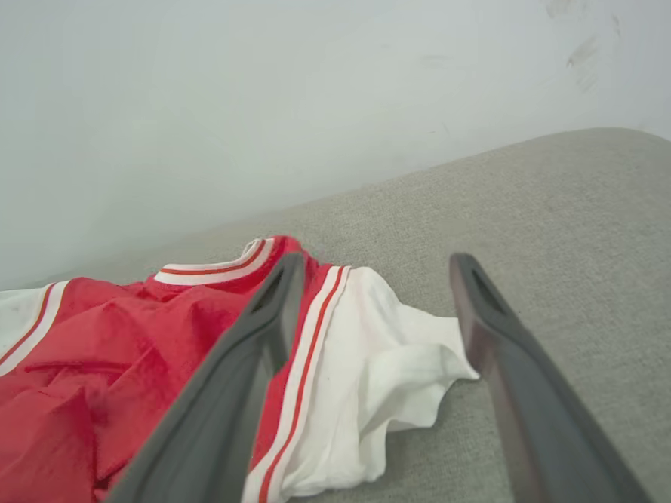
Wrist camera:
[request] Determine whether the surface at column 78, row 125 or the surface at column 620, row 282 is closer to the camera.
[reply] the surface at column 620, row 282
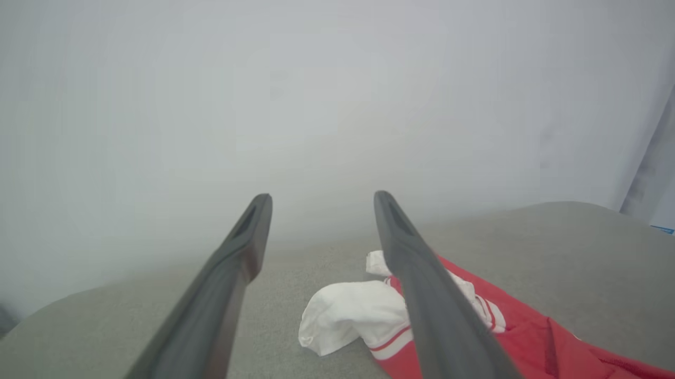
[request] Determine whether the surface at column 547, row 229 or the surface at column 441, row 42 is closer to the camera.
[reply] the surface at column 547, row 229
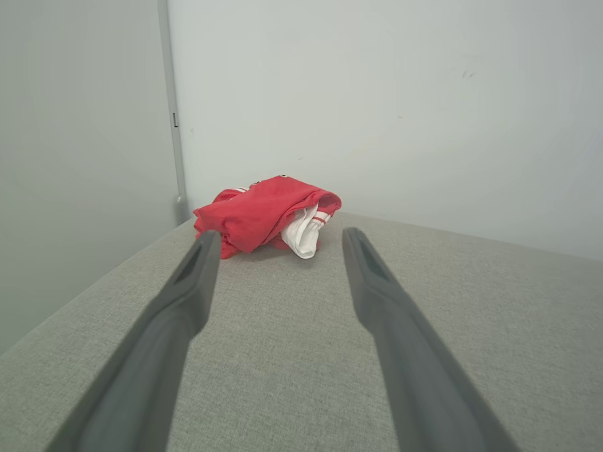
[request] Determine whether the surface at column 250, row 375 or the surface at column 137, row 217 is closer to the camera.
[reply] the surface at column 250, row 375
